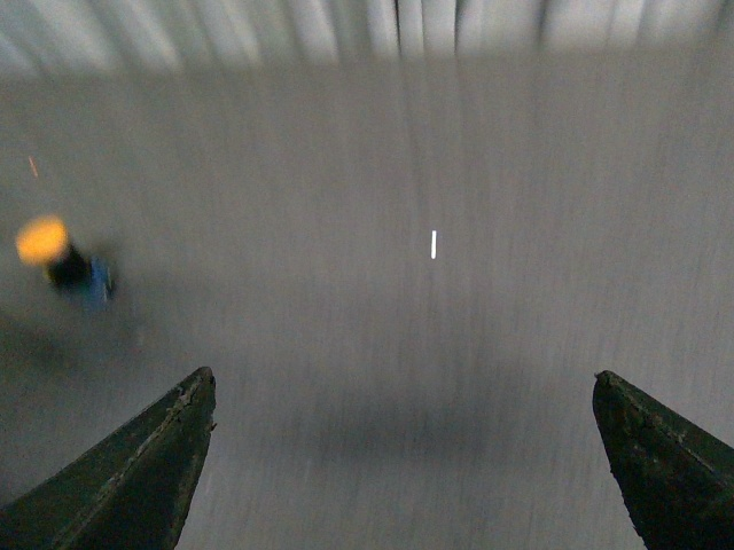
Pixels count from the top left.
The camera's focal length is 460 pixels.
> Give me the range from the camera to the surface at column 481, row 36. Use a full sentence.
The camera sees the surface at column 481, row 36 at a depth of 55.5 cm.
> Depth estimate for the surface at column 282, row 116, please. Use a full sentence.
The surface at column 282, row 116 appears at a camera distance of 53.9 cm.
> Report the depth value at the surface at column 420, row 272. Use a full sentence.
The range from the camera to the surface at column 420, row 272 is 35.5 cm.
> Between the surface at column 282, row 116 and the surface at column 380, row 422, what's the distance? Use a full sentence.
distance from the surface at column 282, row 116 to the surface at column 380, row 422 is roughly 39.5 cm
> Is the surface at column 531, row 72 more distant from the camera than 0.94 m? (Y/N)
N
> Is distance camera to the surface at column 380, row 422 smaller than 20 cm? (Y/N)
N
